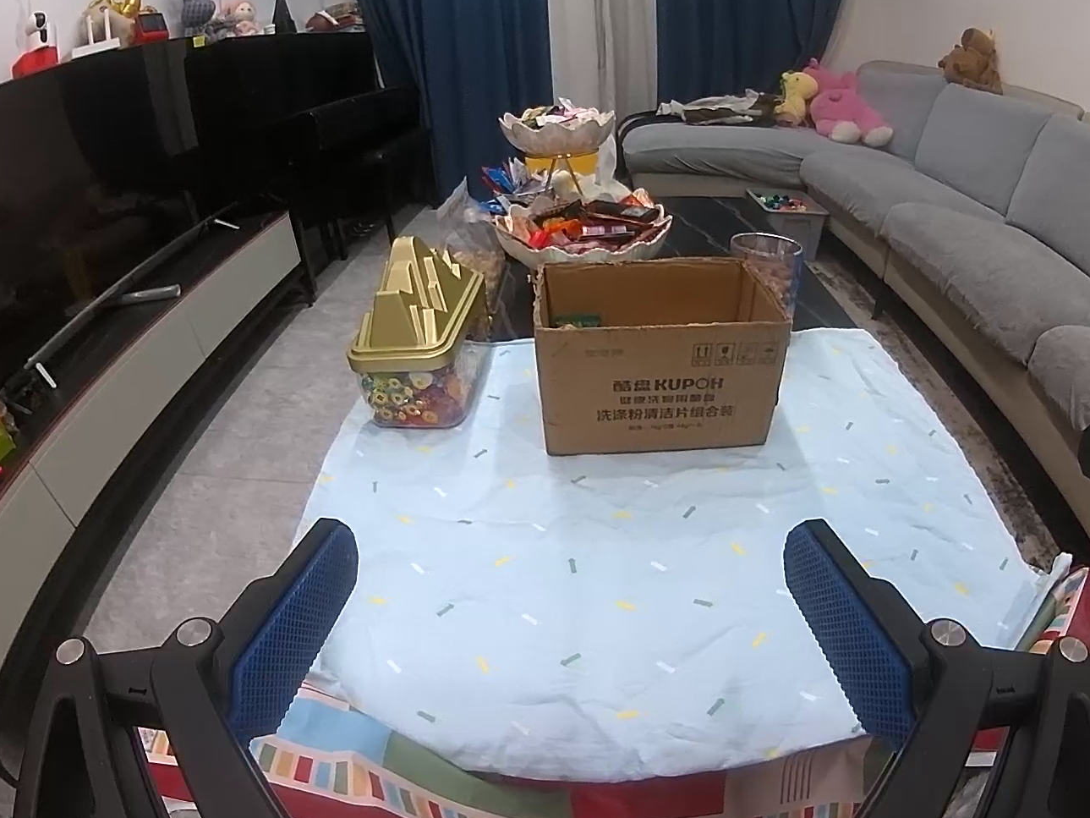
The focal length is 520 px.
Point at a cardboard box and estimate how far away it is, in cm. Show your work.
Location: (656, 383)
Opposite edges: (535, 361), (787, 349)
Apparent span = √((787 − 535)² + (361 − 349)²) = 252 px
Physical span ≈ 23.2 cm
Depth = focal length × physical span ÷ apparent span = 520 × 23.2 ÷ 252 = 47.9 cm
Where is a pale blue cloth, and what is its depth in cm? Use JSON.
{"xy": [577, 562], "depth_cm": 42.5}
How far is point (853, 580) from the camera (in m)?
0.079
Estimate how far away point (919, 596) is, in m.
0.347
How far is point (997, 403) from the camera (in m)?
0.916
